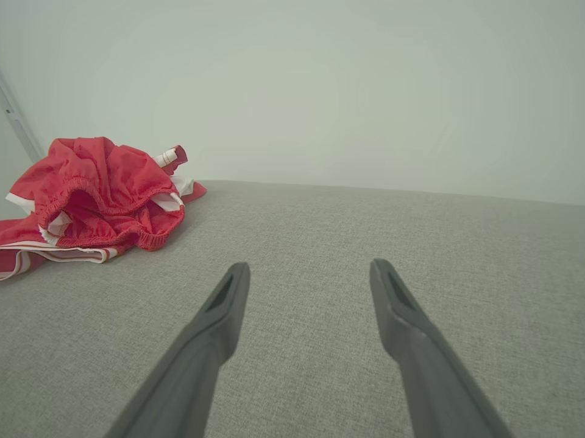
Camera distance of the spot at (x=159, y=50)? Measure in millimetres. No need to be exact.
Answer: 720
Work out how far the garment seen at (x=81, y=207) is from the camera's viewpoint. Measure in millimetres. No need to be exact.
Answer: 349
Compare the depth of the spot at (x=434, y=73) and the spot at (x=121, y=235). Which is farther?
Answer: spot at (x=434, y=73)
